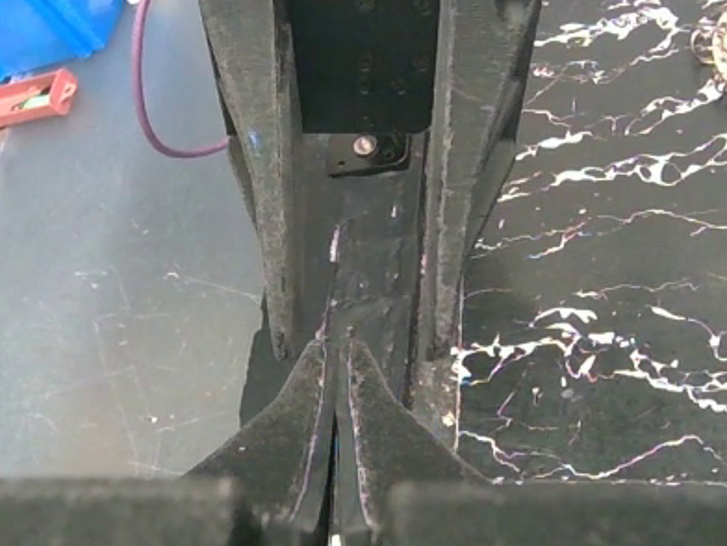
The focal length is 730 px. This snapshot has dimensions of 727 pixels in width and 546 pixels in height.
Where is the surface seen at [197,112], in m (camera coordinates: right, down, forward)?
(-0.161, -0.156, 0.700)

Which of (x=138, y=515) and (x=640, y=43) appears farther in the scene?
(x=640, y=43)

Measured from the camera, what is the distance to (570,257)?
1.554 feet

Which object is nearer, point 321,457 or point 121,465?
point 321,457

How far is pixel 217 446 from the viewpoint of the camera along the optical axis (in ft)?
1.64

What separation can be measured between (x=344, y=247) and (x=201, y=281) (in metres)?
0.12

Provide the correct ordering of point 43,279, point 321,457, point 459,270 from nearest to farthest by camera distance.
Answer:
point 321,457 → point 459,270 → point 43,279

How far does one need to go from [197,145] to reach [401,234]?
244mm

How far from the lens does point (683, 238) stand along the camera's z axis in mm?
451

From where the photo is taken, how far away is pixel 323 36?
0.608 ft

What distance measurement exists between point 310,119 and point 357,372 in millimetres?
105

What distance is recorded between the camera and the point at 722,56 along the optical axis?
19.91 inches

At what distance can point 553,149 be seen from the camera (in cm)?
52.2

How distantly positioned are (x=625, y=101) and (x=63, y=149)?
555 mm

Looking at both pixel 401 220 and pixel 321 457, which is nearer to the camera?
pixel 321 457

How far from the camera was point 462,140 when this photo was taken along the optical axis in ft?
0.51

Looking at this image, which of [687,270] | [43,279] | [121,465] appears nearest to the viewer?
[687,270]

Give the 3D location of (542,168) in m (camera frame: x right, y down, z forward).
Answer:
(0.126, -0.074, 0.517)

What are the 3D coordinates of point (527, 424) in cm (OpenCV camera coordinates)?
(9.6, 8.8, 42.9)

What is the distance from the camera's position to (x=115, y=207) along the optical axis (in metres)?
0.67

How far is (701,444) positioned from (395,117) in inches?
11.13

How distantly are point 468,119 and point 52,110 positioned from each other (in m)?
0.74

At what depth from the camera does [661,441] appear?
0.40 meters
